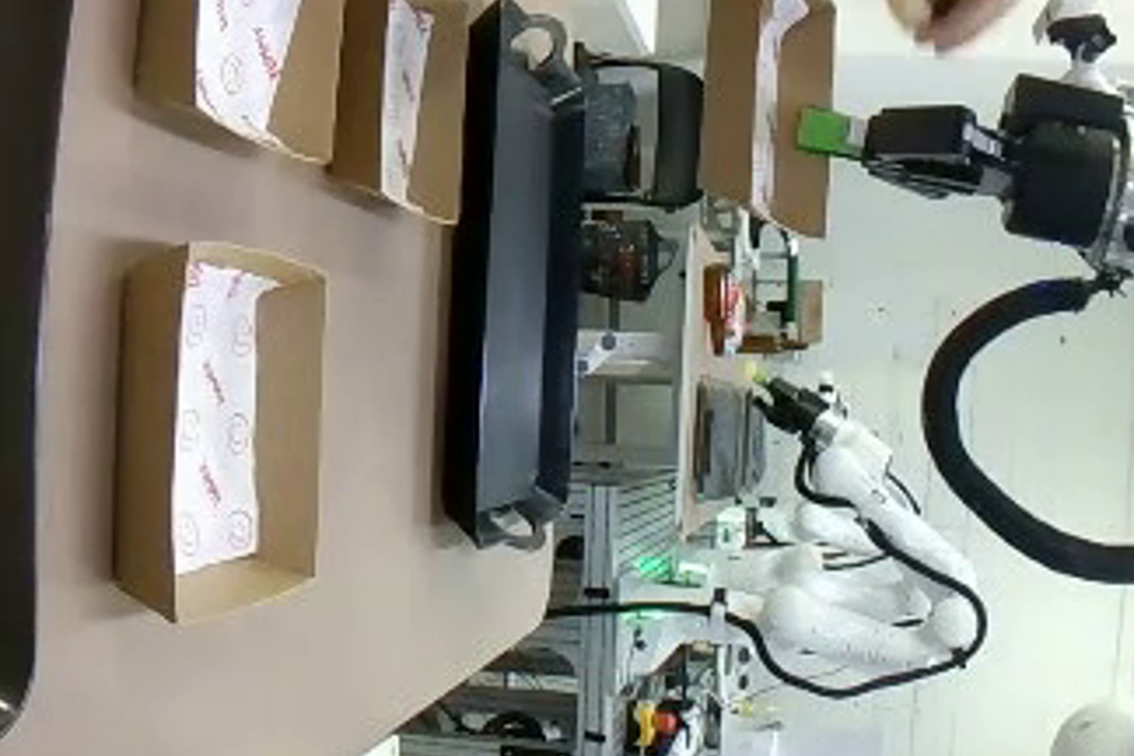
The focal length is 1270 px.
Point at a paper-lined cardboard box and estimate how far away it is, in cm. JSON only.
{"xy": [159, 582], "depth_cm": 45.7}
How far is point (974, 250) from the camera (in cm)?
466.0
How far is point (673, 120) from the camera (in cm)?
366.8
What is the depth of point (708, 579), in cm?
277.2
